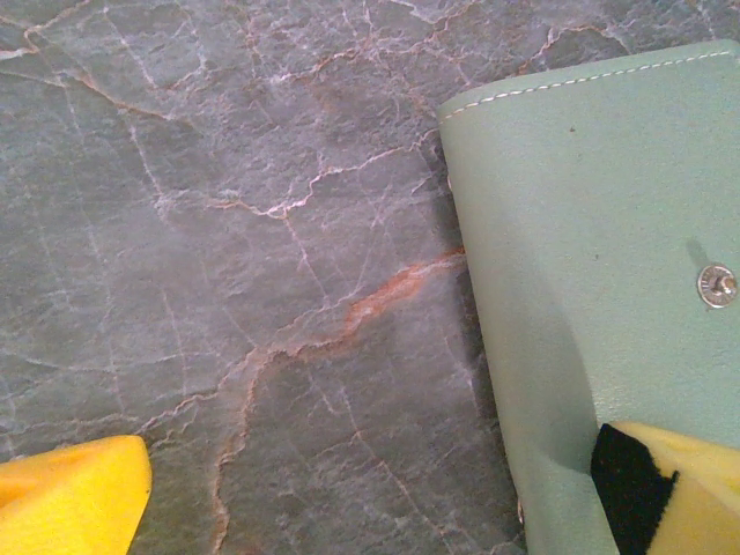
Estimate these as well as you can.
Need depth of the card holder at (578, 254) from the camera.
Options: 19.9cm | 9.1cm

9.1cm

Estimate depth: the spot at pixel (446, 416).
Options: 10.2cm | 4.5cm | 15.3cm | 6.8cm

10.2cm

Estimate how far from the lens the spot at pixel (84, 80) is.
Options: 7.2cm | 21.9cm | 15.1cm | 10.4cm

10.4cm

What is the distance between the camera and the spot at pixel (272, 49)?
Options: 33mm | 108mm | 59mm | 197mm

108mm

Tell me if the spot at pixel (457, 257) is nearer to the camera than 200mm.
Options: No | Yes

Yes

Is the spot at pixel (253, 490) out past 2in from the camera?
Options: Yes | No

Yes

